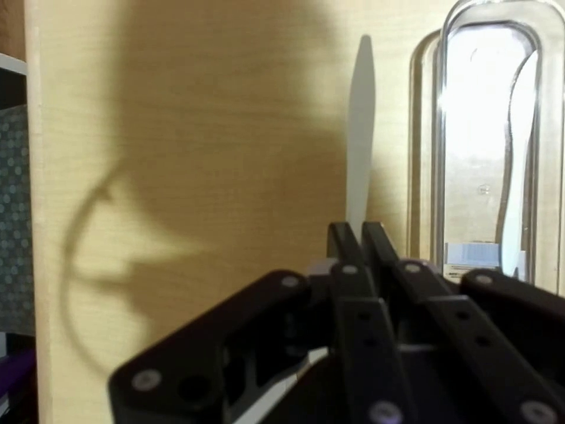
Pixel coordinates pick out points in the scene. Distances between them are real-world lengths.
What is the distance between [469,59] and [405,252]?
152 mm

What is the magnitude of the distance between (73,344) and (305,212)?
0.250 m

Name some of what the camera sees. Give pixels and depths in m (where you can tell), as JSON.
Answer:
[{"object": "utensil", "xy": [519, 135], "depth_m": 0.317}, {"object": "spoon", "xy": [361, 117]}]

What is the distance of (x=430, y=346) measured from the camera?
0.104 metres

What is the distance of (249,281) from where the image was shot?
364mm

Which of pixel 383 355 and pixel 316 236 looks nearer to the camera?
pixel 383 355

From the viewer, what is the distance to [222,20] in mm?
353

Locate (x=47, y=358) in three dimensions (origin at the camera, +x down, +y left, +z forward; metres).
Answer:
(0.139, 0.222, 0.407)

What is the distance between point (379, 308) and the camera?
0.102 m

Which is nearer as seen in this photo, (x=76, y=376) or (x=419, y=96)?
(x=419, y=96)

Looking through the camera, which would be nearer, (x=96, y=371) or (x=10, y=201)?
(x=96, y=371)

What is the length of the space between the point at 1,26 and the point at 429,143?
4.540 feet

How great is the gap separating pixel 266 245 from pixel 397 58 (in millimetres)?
180

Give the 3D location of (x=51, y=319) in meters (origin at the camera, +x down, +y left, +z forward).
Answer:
(0.100, 0.215, 0.403)

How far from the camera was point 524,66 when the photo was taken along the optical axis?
0.315 meters

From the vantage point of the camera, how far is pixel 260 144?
354 millimetres

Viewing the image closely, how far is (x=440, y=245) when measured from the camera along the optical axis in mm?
330

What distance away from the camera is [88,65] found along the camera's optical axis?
1.230 ft
